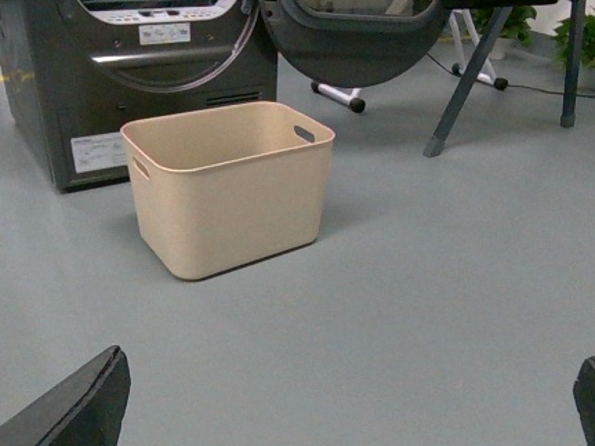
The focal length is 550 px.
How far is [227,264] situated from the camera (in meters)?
1.07

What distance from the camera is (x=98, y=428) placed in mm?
85

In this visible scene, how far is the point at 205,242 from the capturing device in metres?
1.02

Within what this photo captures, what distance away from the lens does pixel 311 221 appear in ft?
3.78

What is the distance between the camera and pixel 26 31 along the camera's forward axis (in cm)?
114.9

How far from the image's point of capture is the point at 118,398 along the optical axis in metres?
0.09

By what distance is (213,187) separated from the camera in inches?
38.82

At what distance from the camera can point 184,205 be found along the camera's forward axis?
97.8 centimetres

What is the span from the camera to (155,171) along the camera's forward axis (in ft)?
3.24
